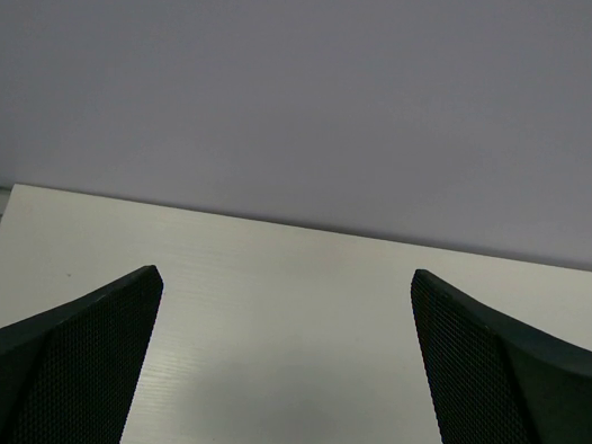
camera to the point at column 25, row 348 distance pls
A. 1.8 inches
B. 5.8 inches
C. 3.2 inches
C
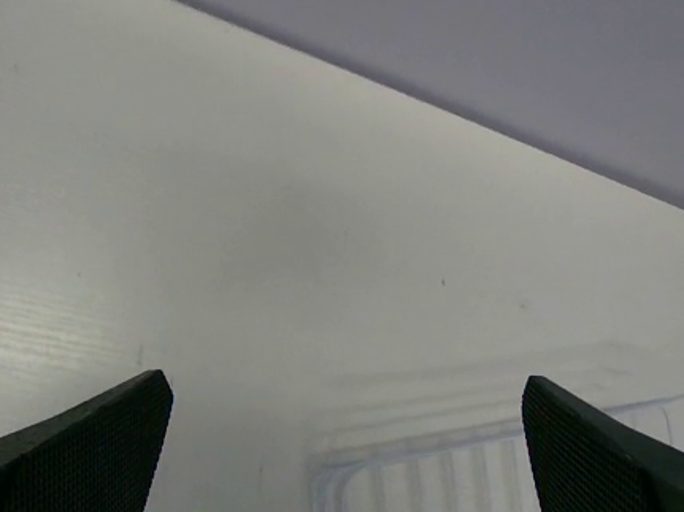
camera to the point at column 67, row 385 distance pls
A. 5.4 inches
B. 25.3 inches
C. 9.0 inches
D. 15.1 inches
D
